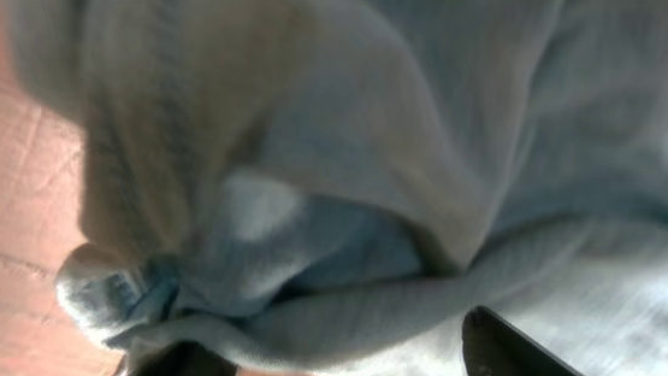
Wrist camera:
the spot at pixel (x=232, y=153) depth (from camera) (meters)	0.07
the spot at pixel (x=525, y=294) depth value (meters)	0.10
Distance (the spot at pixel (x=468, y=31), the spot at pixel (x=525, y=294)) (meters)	0.07
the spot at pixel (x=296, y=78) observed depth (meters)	0.06
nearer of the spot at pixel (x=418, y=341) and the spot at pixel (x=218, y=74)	spot at pixel (x=218, y=74)
